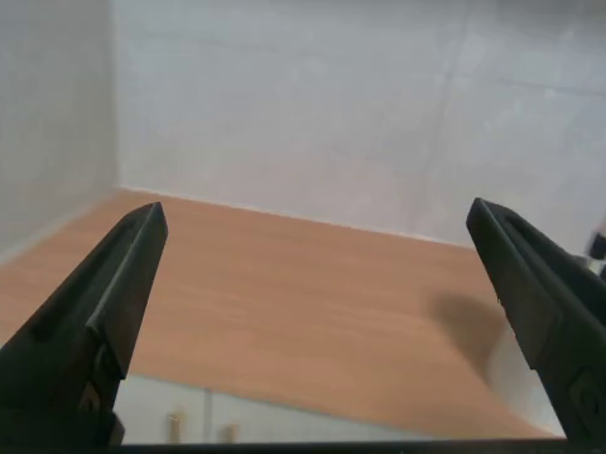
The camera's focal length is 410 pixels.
(1) What's the range from the camera to the spot at column 259, row 250? Round it.
Solution: I'd estimate 90 centimeters.
(2) Report the depth value at the spot at column 237, row 294. Round it.
Solution: Depth: 73 centimeters.
(3) Of the spot at column 331, row 223 and the spot at column 38, row 29, which sits deeper in the scene?
Solution: The spot at column 331, row 223 is the more distant one.
(4) Would you say the spot at column 202, row 338 sits under 80 centimeters away from the camera? Yes or no?
Solution: yes
(5) How far is the spot at column 202, row 338 from the spot at column 331, row 223? Round it.
Solution: About 55 centimeters apart.
(6) At what distance from the camera does the spot at column 169, row 160 appear? Round it.
Solution: I'd estimate 106 centimeters.
(7) From the camera, how far is the spot at column 510, row 433? Round it.
Solution: Roughly 51 centimeters.
(8) What's the straight distance from the spot at column 237, row 294 over to the spot at column 510, row 433? Round it.
Solution: roughly 46 centimeters
